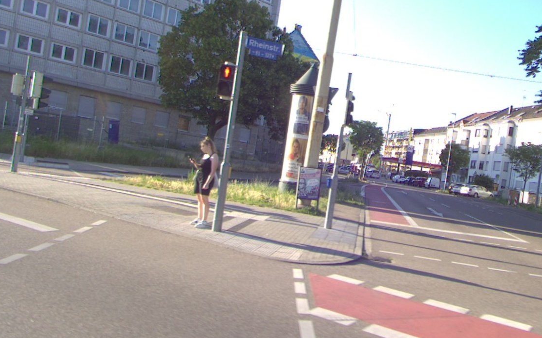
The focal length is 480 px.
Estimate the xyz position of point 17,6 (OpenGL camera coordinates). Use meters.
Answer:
(-18.42, 11.59, -39.34)

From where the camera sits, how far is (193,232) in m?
8.62

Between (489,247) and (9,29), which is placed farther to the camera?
(9,29)

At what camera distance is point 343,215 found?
1454cm

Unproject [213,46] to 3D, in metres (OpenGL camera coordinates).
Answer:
(-3.27, 7.02, -29.67)

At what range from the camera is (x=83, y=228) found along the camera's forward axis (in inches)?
322

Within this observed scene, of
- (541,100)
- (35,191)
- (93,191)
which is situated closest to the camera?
(35,191)

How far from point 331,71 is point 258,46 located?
5336 millimetres

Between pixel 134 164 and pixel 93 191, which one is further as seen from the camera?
pixel 134 164

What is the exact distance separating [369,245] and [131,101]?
38628 millimetres

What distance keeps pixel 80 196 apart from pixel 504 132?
75.1 meters

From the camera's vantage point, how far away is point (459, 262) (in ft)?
28.3

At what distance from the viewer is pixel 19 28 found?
39.6m

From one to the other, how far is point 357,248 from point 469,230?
7.53 metres

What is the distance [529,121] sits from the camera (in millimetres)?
68959

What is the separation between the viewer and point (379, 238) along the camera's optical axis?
1067 cm

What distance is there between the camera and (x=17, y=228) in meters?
7.69

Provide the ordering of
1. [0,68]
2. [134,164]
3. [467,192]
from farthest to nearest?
[467,192], [0,68], [134,164]

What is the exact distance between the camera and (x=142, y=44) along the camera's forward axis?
51557 mm

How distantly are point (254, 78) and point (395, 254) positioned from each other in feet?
72.7

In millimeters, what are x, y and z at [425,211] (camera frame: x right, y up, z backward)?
(6985, -1857, -21039)

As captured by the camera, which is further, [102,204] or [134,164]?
[134,164]

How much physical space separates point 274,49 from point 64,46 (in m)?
37.2
